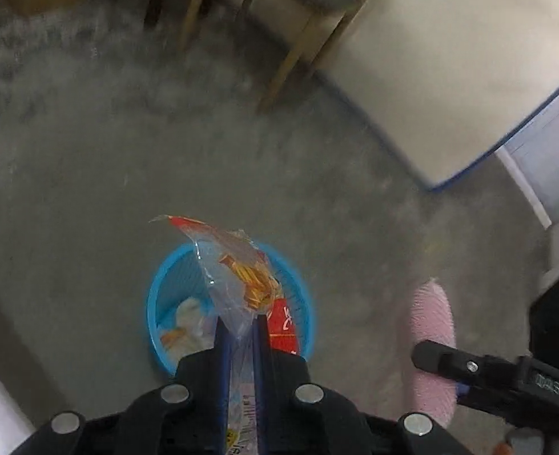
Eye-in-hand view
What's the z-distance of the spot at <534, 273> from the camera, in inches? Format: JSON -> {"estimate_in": 61.8}
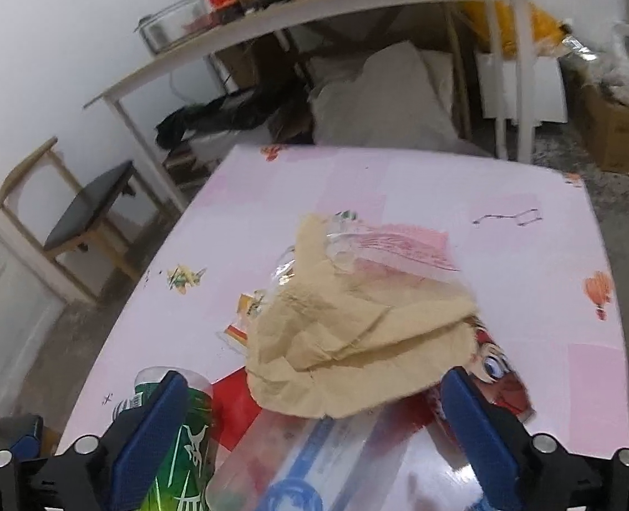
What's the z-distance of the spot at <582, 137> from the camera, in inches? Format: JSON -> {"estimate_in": 42.0}
